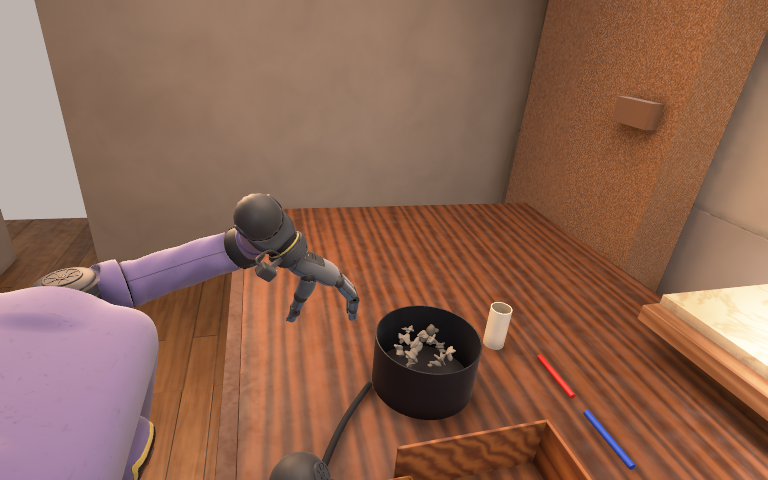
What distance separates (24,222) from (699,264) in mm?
4301

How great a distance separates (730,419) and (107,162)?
3040mm

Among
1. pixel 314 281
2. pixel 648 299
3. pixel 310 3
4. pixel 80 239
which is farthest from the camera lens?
pixel 80 239

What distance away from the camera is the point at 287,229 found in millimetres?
664

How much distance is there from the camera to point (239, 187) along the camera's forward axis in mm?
2815

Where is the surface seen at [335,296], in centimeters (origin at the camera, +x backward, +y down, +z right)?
(-142.2, 18.7, -16.0)

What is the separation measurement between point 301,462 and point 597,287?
4.716 ft

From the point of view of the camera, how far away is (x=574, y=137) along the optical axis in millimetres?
2139

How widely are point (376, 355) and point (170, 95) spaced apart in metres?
2.183

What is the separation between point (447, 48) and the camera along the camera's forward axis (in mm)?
2764

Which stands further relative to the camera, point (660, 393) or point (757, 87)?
point (757, 87)

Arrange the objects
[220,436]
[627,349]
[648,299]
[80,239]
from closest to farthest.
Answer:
[220,436], [627,349], [648,299], [80,239]

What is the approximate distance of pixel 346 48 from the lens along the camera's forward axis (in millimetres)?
2607

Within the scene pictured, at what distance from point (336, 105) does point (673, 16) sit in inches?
70.47

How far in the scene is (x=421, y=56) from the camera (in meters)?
2.744

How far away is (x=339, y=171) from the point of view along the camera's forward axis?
2944 mm

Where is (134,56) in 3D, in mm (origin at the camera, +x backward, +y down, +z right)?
(-2347, -1000, -1360)

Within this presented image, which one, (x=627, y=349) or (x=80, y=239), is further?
(x=80, y=239)

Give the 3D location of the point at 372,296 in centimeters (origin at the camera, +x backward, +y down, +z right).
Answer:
(-143.9, 18.9, -3.8)

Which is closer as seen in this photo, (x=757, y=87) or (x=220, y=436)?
(x=220, y=436)

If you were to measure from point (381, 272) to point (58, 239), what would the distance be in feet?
8.938

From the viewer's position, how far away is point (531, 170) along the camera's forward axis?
249.1 centimetres

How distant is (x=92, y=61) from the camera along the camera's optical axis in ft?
7.572
